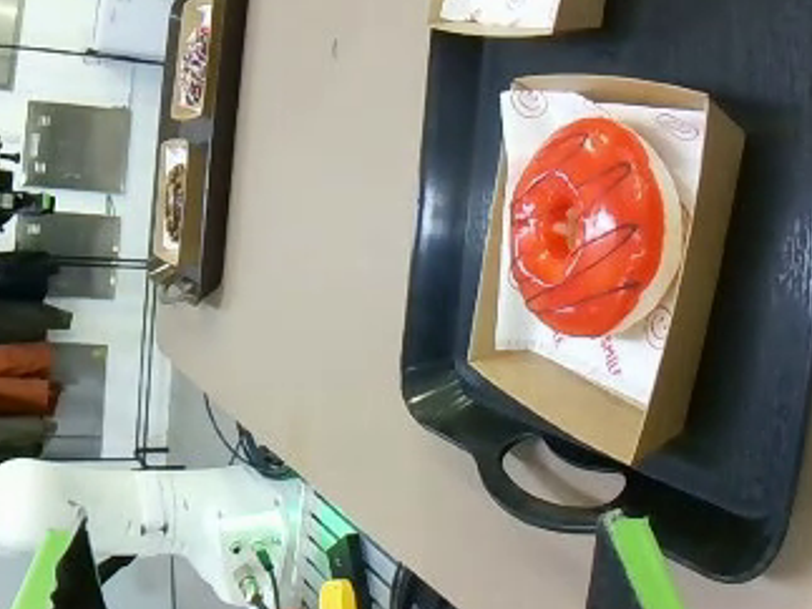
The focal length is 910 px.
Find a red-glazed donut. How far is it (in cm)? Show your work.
Pixel: (599, 220)
Opposite edges: (597, 119), (597, 335)
Size in the image = 335 − 119 = 216 px
Real size ≈ 9.1 cm
Distance = focal length × real size / size in the image = 910 × 9.1 / 216 = 38.3 cm
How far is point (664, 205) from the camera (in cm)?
33.7
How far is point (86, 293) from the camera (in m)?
4.428
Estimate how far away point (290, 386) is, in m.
0.789
